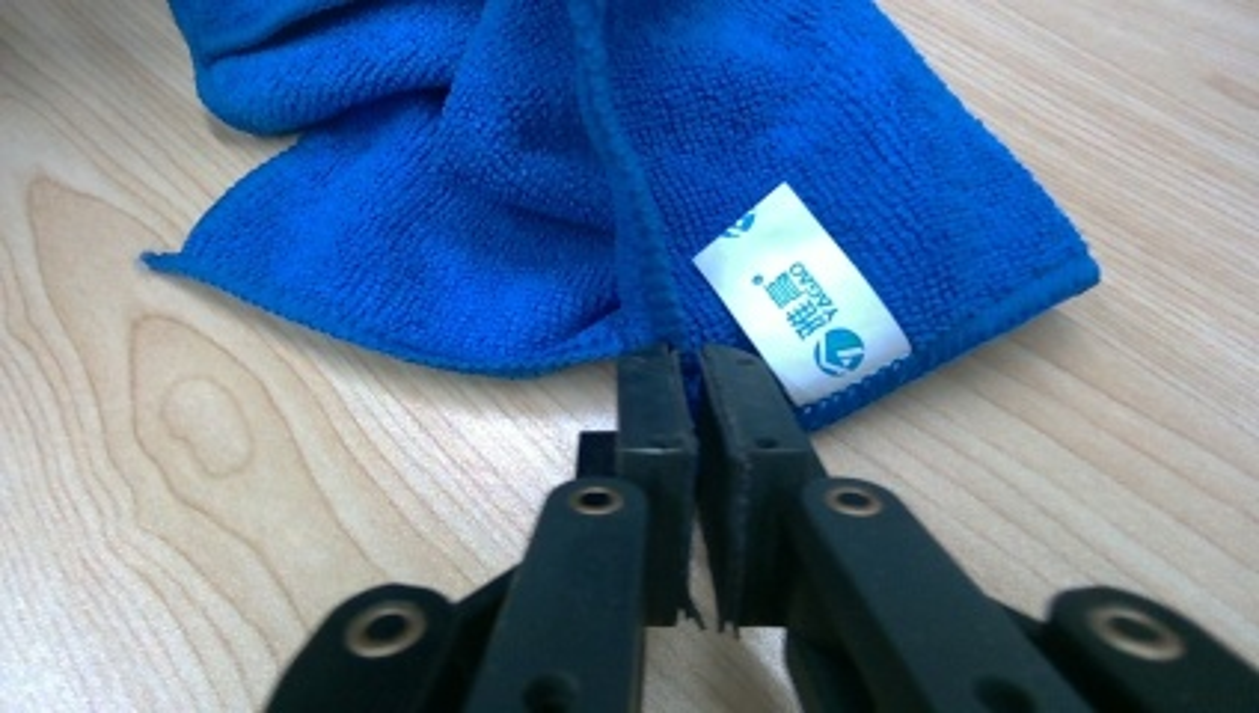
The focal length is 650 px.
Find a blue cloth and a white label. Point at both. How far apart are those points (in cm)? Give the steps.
Blue cloth: pixel (544, 141), depth ≈ 10.6 cm
White label: pixel (821, 325), depth ≈ 10.4 cm
Difference across the image ≈ 5.4 cm
Depth difference = 10.6 − 10.4 = 0.2 cm
Total distance = √(difference across the image² + depth difference²) = √(5.4² + 0.2²) = 5.4 cm
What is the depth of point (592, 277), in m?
0.108
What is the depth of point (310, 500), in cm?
11.0
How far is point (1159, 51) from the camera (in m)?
0.166
